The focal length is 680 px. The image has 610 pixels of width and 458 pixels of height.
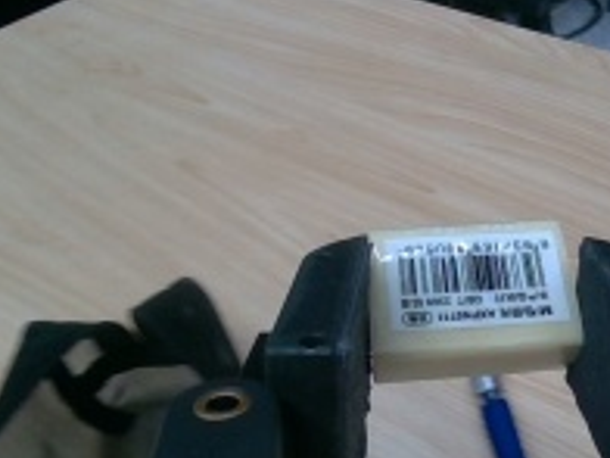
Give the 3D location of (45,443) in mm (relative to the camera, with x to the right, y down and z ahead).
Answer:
(-100, 84, 277)

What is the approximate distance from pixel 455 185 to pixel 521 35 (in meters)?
0.177

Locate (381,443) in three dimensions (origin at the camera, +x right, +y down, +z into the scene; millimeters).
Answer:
(30, 83, 256)

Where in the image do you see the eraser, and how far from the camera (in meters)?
(468, 297), 0.087 meters

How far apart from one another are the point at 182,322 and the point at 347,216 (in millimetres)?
147

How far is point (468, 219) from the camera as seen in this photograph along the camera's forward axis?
34.2 centimetres

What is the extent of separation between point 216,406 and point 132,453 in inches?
8.59

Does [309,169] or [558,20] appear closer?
[309,169]

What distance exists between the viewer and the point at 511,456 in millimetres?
232

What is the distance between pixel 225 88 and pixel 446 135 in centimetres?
16.1

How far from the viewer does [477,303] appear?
8.6 centimetres

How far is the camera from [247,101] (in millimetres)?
459

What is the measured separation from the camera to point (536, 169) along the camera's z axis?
0.364m

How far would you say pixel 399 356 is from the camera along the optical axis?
0.088 meters

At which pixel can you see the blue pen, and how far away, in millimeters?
(511,456), 232 millimeters

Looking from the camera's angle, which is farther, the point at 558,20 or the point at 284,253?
the point at 558,20

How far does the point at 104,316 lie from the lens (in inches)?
13.09

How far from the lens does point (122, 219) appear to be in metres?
0.384

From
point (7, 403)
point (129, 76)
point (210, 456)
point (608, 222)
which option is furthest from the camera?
point (129, 76)
